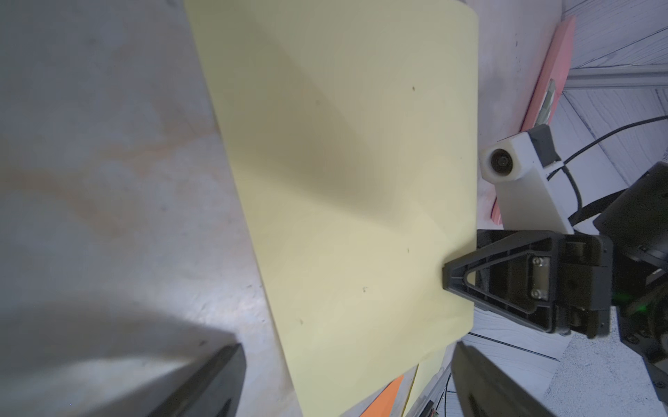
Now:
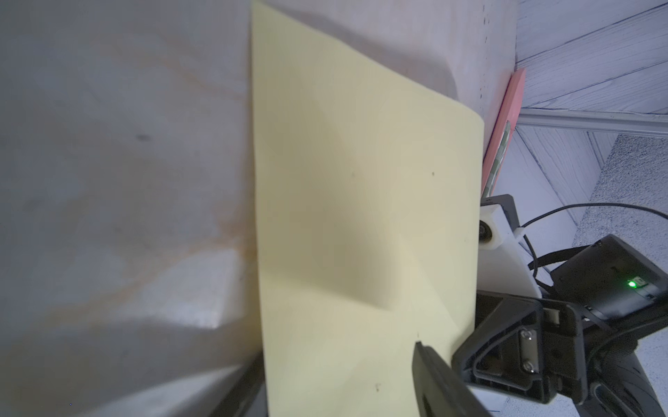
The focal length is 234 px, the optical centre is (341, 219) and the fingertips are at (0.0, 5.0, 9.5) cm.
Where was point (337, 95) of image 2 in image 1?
out of view
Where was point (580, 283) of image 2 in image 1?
[629, 222]
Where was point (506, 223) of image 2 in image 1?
[533, 152]
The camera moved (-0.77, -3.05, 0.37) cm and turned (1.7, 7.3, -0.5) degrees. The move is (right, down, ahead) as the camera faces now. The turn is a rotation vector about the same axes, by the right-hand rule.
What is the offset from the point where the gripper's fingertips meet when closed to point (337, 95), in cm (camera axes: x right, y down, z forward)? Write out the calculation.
Match in image 1: out of view, so can't triangulate
Estimated depth ≈ 7.7 cm
Right of the camera ≈ -0.1 cm
Down from the camera ≈ -3.8 cm
From the fingertips = (right, down, depth) − fingertips = (-0.1, -3.8, 7.7) − (0.0, 5.0, 9.5) = (-0.1, -8.8, -1.8) cm
Between the fingers? no
